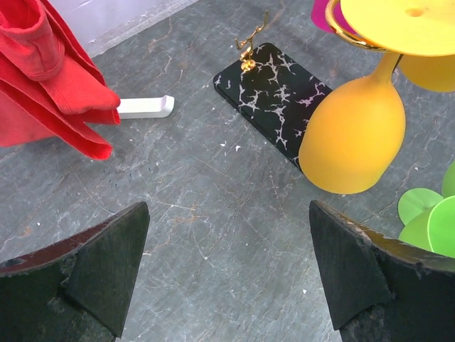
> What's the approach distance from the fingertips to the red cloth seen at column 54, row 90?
~5.7 in.
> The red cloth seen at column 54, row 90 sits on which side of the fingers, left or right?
Left.
